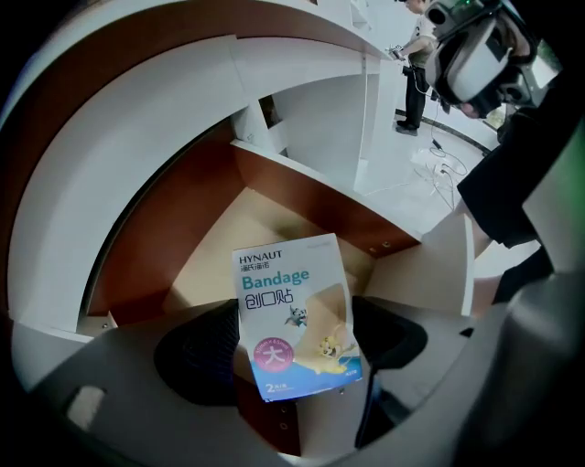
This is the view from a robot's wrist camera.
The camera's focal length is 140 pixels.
> In this picture, how far from the camera is the drawer seen at (219,257) in centimeters? Just the number.
20.3
> How far is point (414,250) from where the picture was taken in centimeters? Just the number.
12.8
> From this vantage point, how far off is the box seen at (292,301) in centimeters? Just the number.
9.6
> Is the separation between point (243,215) and the camera under 30 centimeters?
yes
> Which is the more distant of point (232,176) and point (415,266)?
point (232,176)
